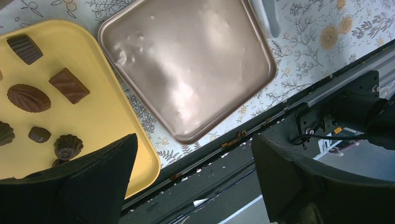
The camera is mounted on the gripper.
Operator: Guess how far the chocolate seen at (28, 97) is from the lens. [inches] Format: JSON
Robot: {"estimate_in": 7.9}
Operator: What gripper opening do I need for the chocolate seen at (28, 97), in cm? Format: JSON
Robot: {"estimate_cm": 2.5}
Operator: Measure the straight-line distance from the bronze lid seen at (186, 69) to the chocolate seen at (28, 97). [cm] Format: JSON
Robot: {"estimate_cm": 17.3}
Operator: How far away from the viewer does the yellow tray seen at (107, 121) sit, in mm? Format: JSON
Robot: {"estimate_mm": 246}
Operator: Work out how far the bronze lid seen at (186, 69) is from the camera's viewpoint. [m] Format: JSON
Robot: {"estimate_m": 0.264}
